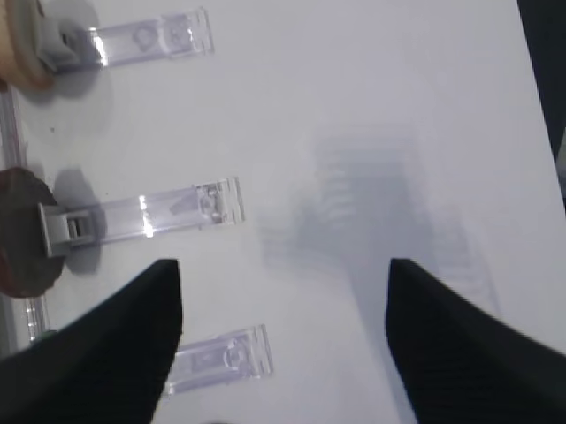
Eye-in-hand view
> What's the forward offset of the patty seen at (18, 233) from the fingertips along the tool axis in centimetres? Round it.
14 centimetres
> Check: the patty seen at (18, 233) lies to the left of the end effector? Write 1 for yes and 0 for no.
1
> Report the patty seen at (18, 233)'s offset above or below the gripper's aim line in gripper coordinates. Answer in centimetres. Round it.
5 centimetres down
